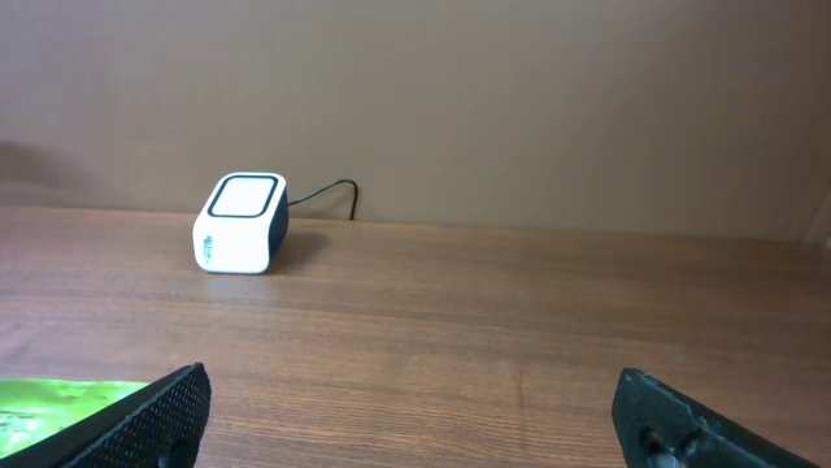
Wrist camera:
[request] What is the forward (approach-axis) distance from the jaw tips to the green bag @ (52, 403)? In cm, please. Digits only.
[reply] 16.1
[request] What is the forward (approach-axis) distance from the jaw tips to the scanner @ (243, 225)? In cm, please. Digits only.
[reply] 36.2
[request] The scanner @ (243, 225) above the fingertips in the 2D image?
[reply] yes
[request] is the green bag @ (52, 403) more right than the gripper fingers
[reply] no
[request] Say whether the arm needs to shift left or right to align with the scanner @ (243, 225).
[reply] left
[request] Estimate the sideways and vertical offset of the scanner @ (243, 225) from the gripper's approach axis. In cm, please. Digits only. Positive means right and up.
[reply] [-19.3, -11.9]
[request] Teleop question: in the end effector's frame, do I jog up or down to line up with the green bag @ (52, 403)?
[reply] down
